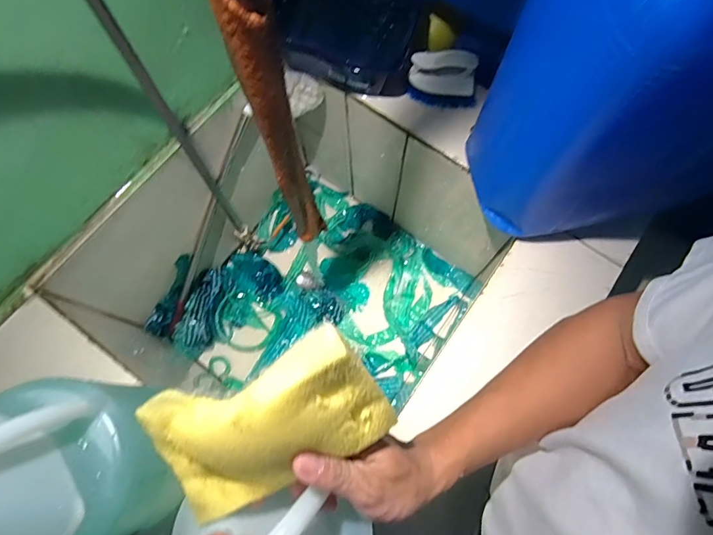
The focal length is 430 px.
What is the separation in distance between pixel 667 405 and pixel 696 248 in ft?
0.596

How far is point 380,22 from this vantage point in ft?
2.042

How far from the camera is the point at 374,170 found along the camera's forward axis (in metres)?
1.050

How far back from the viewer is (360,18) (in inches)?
24.74

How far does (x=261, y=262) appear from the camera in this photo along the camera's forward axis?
37.34 inches

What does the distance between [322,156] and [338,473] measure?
2.794 feet

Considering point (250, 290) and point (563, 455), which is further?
point (250, 290)

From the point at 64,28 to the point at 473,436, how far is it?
20.81 inches

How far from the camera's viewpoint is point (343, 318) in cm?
92.7

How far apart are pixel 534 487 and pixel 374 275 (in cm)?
66.3

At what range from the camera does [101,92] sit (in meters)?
0.503

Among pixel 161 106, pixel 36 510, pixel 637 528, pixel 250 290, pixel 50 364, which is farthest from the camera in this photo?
pixel 250 290

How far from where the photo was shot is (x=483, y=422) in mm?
328

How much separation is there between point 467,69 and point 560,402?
1.551 feet

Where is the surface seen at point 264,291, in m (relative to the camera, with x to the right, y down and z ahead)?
(-0.192, 0.051, 0.924)

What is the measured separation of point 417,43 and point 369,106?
0.154 metres

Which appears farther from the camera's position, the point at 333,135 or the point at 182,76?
the point at 333,135

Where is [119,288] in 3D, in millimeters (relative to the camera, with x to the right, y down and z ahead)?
(-461, 42, 873)

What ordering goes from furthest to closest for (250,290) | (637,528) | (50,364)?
1. (250,290)
2. (50,364)
3. (637,528)

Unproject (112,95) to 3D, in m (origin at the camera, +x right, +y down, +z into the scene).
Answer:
(-0.279, -0.197, 0.516)

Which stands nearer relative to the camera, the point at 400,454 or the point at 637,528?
the point at 637,528

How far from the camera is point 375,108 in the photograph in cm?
66.3

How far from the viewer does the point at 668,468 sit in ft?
0.668
